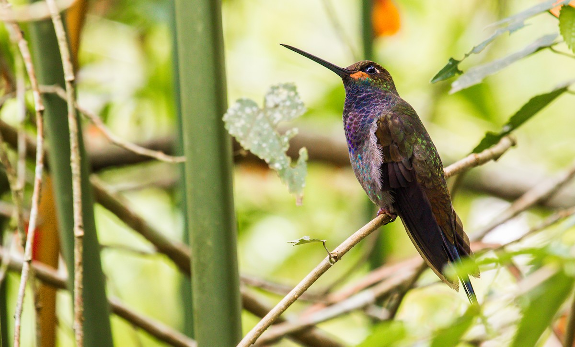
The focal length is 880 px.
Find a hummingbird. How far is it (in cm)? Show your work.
Pixel: (401, 166)
Edges: (284, 44), (472, 303)
Apparent span = sqrt((472 - 284)**2 + (303 - 44)**2) = 320 px
Real span ~ 13.7 cm
Depth = focal length * real span / apparent span = 880 * 13.7 / 320 = 37.7 cm
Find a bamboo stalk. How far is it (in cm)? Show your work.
Pixel: (63, 188)
Edges: (38, 22), (100, 345)
Apparent span = sqrt((100 - 38)**2 + (345 - 22)**2) = 329 px
Real span ~ 12.7 cm
Depth = focal length * real span / apparent span = 880 * 12.7 / 329 = 34.0 cm
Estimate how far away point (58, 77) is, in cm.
34.4
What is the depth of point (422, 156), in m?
0.374
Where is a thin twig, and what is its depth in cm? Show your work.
Pixel: (359, 237)
Edges: (239, 341), (509, 138)
Apparent span = sqrt((509 - 239)**2 + (341 - 138)**2) = 338 px
Real span ~ 11.6 cm
Depth = focal length * real span / apparent span = 880 * 11.6 / 338 = 30.2 cm
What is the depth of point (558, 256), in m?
0.213
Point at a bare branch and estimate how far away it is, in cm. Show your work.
Pixel: (341, 306)
Edges: (257, 343), (426, 266)
Apparent span = sqrt((426 - 257)**2 + (343 - 266)**2) = 186 px
Real span ~ 10.1 cm
Depth = focal length * real span / apparent span = 880 * 10.1 / 186 = 47.8 cm
